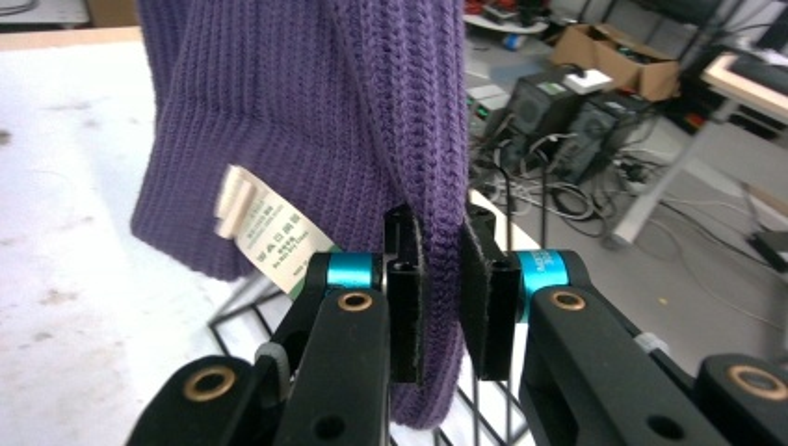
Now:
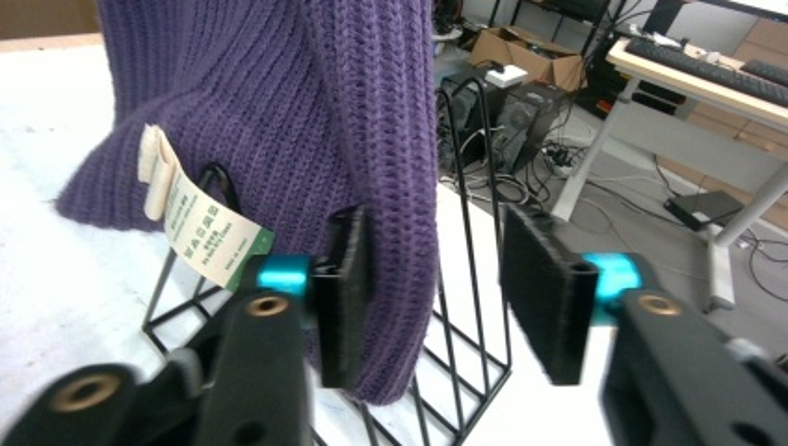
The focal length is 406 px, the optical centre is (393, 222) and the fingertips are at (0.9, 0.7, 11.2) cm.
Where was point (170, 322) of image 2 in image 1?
[230, 321]
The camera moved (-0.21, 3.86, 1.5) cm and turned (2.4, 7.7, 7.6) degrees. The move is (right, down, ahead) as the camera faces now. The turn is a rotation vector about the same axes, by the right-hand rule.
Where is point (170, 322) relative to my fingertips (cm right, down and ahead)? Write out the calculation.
Same point in image 1: (230, 321)
Lens distortion: small
Corrected for the turn = (230, 321) rotated by (-2.4, -7.7, -7.6) degrees = (177, 373)
Parallax in y = 373 − 322 = 51 px
Pixels from centre = 373 − 222 = 151 px
Depth = (focal length × move down − pixels from centre × move ahead) / parallax = (406 × 3.86 − 151 × 1.5) / 51 = (1567.16 − 226.5) / 51 = 1340.66 / 51 = 26.3 cm
Right of the camera ≈ -14.6 cm
Down from the camera ≈ 6.5 cm
From the fingertips = (right, down, depth) − fingertips = (-14.6, 6.5, 26.3) − (0.9, 0.7, 11.2) = (-15.5, 5.8, 15.1) cm
Is that point where the fingertips would close? no
